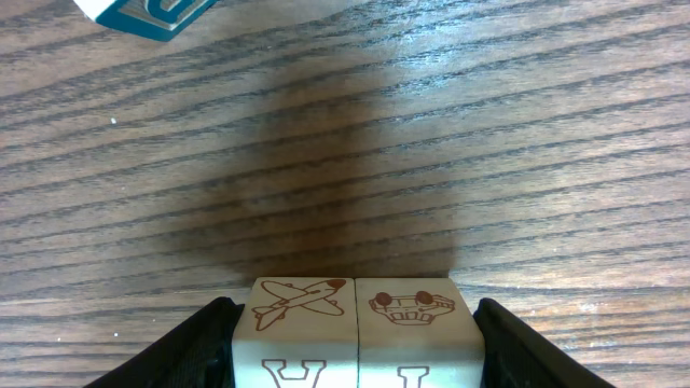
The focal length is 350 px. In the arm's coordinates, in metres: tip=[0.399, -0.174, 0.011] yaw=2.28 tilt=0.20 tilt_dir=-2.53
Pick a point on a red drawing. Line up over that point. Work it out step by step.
Red drawing: at (408, 310)
Where the gripper would land: (343, 318)
Error right in the picture ≈ 0.016 m
Error up in the picture ≈ 0.005 m
Picture right, in the arm's axes = (cos(yaw), sin(yaw)) = (cos(2.28), sin(2.28)) = (-0.651, 0.759)
Picture up, in the arm's axes = (-sin(yaw), cos(yaw)) = (-0.759, -0.651)
Move = error right × picture right + error up × picture up = 0.016 × (-0.651, 0.759) + 0.005 × (-0.759, -0.651) = (-0.014, 0.009) m
Target = tip + move = (0.399, -0.174) + (-0.014, 0.009) = (0.385, -0.165) m
Length of the move = √((-0.014)² + 0.009²) = 0.017 m
Lined up before the move (within 0.02 m)? 0.017 < 0.02, so yes
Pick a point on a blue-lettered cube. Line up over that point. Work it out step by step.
Blue-lettered cube: at (154, 19)
Where the gripper would land: (343, 318)
Error right in the picture ≈ -0.042 m
Error up in the picture ≈ 0.074 m
Picture right, in the arm's axes = (cos(yaw), sin(yaw)) = (cos(2.28), sin(2.28)) = (-0.651, 0.759)
Picture up, in the arm's axes = (-sin(yaw), cos(yaw)) = (-0.759, -0.651)
Move = error right × picture right + error up × picture up = -0.042 × (-0.651, 0.759) + 0.074 × (-0.759, -0.651) = (-0.029, -0.080) m
Target = tip + move = (0.399, -0.174) + (-0.029, -0.080) = (0.370, -0.254) m
Length of the move = √((-0.029)² + (-0.080)²) = 0.085 m
Lined up before the move (within 0.02 m)? 0.085 ≥ 0.02, so no
